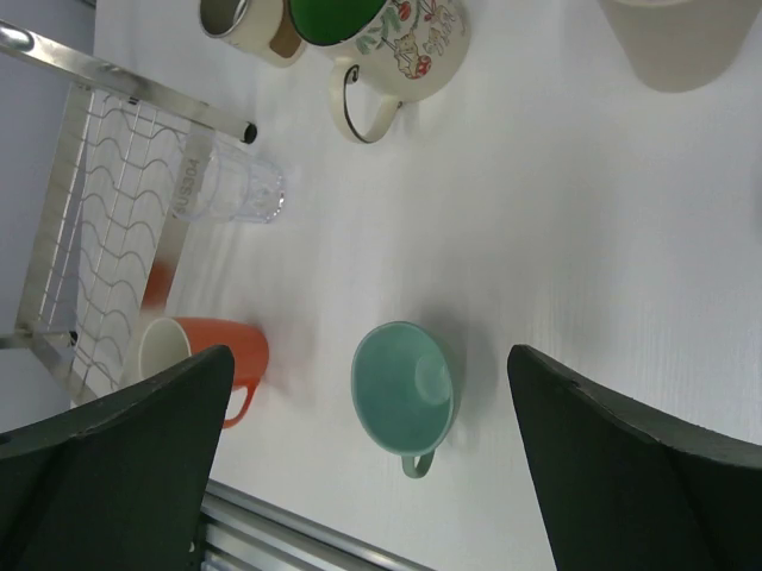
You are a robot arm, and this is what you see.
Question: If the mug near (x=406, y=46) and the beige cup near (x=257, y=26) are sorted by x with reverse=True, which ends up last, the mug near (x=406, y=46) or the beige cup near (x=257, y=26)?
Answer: the beige cup

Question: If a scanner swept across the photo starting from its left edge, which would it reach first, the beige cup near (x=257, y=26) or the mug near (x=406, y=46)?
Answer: the beige cup

